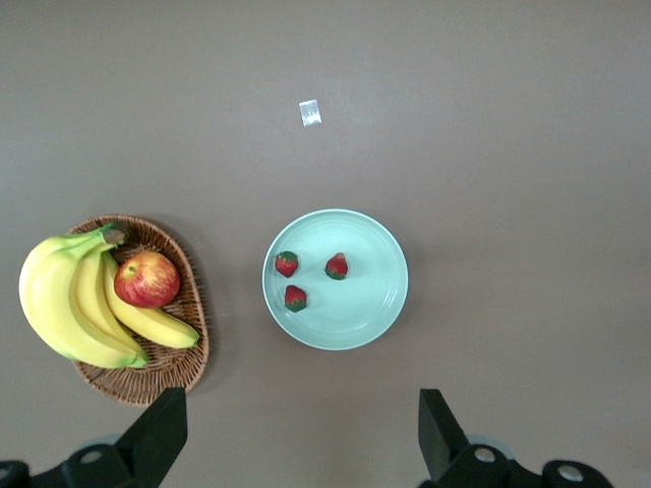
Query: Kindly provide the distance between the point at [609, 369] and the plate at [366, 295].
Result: 14.8 inches
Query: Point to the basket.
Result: [164, 378]
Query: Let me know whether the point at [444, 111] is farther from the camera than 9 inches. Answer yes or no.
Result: yes
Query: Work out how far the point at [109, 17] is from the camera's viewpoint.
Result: 19.9 inches
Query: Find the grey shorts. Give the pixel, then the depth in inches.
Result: grey shorts not visible
